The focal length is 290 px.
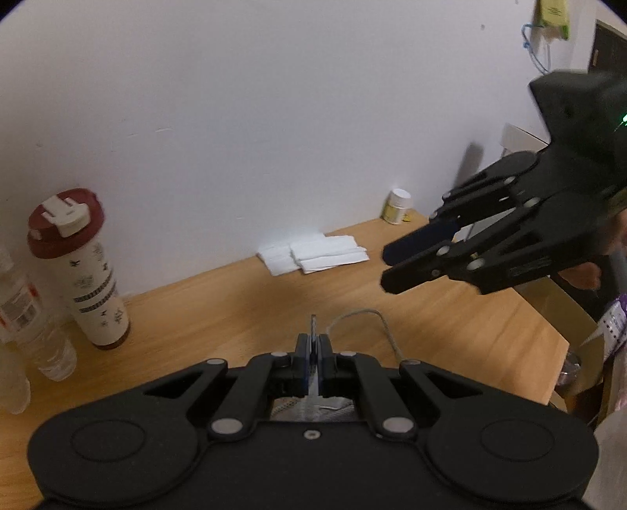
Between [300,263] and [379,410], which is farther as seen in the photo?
[300,263]

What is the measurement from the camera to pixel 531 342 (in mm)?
413

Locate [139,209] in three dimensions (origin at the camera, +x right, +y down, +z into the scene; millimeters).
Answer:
(-208, -69, 303)

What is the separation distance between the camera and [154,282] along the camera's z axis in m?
0.38

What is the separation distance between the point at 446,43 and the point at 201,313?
0.63 m

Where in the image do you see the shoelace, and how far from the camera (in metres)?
(386, 328), 0.402 metres

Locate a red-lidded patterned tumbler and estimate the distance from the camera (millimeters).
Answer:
(80, 271), 218 millimeters

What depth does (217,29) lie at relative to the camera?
219 millimetres

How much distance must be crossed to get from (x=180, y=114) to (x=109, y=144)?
3.31 inches

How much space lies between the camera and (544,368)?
0.37 meters

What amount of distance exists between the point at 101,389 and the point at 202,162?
0.985 ft

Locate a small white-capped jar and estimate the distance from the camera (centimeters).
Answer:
(398,206), 58.7 centimeters

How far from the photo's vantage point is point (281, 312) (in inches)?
15.68

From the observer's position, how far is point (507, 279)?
4.88 inches

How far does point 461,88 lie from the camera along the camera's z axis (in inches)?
19.67

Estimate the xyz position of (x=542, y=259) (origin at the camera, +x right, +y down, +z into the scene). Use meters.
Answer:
(0.109, -0.004, 0.108)

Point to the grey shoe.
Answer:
(314,410)

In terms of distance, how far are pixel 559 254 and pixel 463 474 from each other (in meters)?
0.12

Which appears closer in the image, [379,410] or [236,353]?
[379,410]

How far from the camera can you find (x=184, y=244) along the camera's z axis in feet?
1.24

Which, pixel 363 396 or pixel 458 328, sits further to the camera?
pixel 458 328
